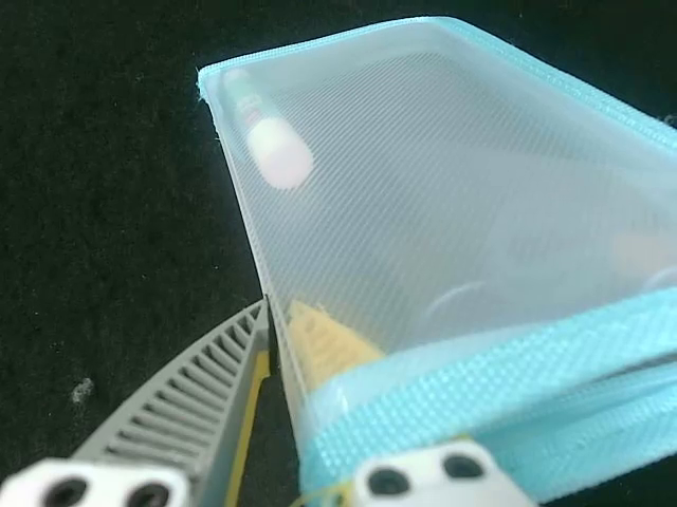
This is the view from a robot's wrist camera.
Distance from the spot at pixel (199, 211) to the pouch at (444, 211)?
10.8 cm
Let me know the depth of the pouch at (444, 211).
20.2 cm
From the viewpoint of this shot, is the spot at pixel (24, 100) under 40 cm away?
yes
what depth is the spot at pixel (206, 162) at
21.6 cm
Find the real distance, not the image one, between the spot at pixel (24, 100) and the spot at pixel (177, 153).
7.1 cm
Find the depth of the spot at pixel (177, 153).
21.7 cm
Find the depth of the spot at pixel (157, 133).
21.7 cm
